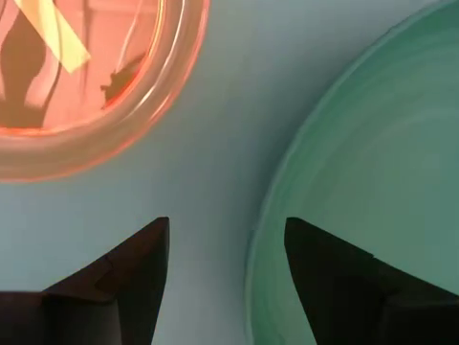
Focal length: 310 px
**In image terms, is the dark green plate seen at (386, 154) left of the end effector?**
no

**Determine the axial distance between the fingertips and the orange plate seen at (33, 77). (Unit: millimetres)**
42 mm

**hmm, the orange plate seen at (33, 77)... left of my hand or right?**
left

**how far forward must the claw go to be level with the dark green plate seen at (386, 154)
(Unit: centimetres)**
6.9 cm

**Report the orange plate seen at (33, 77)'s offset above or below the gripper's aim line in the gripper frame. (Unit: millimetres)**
up by 50 mm

